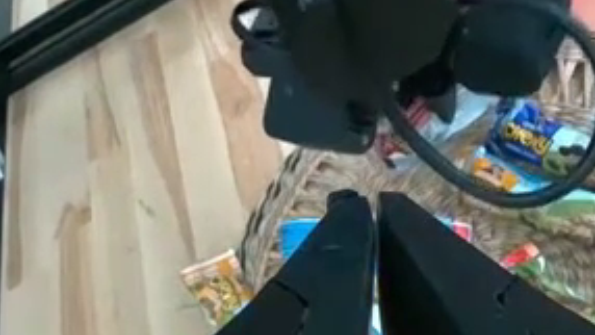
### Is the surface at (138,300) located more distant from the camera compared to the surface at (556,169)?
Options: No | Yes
Yes

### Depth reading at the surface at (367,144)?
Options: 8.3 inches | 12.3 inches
12.3 inches

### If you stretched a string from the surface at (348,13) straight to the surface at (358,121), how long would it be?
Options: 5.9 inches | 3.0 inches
3.0 inches

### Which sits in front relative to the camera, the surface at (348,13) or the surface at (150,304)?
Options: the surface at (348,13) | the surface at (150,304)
the surface at (348,13)

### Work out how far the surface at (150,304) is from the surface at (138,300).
0.5 inches

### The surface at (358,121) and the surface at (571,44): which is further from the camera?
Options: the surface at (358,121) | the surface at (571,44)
the surface at (571,44)

